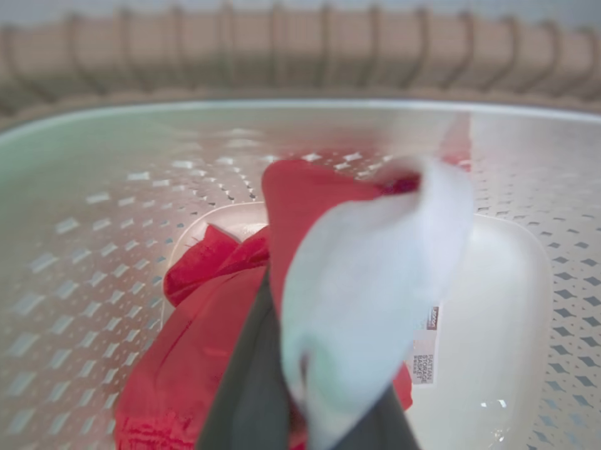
In camera coordinates, the surface at (556,365) has a depth of 7.5 inches.
Measured from the camera, the surface at (442,323) is 8.1 inches away.
The surface at (220,217) lies at roughly 7.6 inches from the camera.
The depth of the surface at (510,378) is 8.2 inches.
